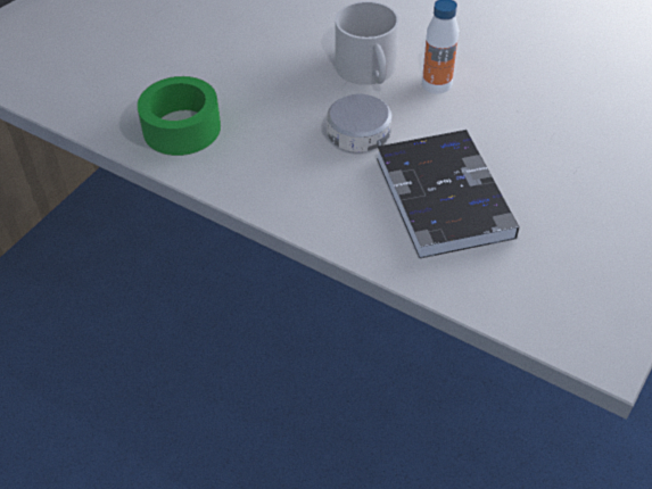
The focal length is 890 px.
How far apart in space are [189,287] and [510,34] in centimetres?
92.1

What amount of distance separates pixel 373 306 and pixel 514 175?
79.9 cm

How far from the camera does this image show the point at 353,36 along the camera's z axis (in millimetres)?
1214

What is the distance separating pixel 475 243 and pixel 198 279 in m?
1.002

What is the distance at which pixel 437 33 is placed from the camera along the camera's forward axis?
118.5 cm

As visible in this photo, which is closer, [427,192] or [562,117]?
[427,192]

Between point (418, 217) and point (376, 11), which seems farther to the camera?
point (376, 11)

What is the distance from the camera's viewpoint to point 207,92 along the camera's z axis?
3.900 ft

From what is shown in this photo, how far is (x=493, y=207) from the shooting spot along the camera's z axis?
1.081 meters

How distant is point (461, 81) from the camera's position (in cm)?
127.2

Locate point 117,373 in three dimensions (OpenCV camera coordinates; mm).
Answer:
(-425, 264, 1794)

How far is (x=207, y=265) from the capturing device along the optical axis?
6.499 feet

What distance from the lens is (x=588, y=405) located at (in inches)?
68.65

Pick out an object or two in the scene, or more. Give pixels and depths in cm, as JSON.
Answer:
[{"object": "book", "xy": [446, 193], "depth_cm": 109.7}, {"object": "mug", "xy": [366, 52], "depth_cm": 122.8}]

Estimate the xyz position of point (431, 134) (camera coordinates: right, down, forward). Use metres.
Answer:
(0.141, -0.146, 1.200)

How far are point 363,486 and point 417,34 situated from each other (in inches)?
31.99

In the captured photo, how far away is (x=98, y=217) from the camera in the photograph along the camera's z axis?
6.822 ft
